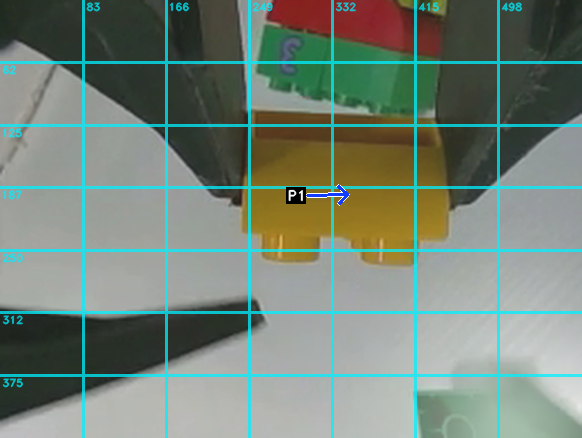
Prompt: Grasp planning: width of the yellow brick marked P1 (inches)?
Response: 1.2

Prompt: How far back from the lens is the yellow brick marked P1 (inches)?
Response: 5.3

